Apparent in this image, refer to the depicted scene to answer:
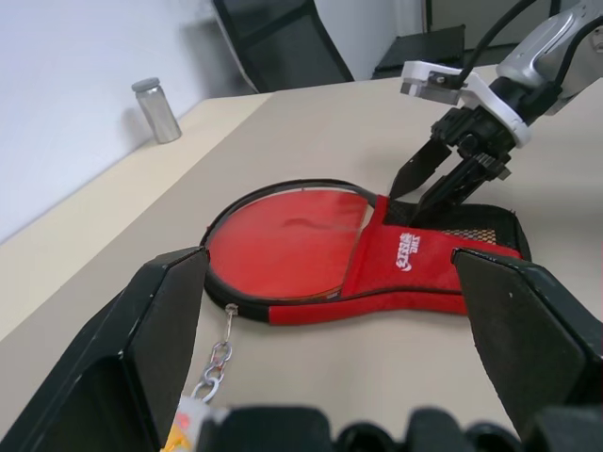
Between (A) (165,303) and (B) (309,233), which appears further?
(B) (309,233)

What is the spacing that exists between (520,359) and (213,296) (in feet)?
0.898

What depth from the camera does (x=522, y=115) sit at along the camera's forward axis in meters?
0.287

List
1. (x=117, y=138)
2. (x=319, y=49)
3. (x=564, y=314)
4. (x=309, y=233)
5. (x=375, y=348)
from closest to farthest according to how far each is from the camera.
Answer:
(x=564, y=314) < (x=375, y=348) < (x=309, y=233) < (x=117, y=138) < (x=319, y=49)

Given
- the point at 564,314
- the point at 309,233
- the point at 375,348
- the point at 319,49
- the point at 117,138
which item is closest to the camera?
the point at 564,314

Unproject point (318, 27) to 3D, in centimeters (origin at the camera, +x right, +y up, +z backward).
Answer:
(5.4, 57.7, -104.2)

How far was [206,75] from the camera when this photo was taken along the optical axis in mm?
895

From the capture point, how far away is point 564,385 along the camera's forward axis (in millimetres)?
62

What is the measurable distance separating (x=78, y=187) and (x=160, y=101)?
21.2cm

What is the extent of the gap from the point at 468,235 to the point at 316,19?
3.138ft

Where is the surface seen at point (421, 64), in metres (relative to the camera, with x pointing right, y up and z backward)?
(0.097, 0.133, -0.294)

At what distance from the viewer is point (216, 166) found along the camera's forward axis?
1.843 feet

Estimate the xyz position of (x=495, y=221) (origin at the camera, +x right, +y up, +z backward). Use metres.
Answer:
(0.160, 0.008, -0.303)

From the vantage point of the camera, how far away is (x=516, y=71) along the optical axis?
0.936ft

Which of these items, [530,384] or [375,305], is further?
[375,305]

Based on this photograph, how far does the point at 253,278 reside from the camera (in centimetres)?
31.8

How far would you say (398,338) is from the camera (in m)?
0.256

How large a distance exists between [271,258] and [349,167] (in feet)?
0.597

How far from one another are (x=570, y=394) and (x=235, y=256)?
30.7 cm

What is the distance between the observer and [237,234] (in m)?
0.378

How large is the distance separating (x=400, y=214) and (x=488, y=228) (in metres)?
0.075

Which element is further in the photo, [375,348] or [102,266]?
[102,266]

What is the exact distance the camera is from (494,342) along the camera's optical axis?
3.25 inches
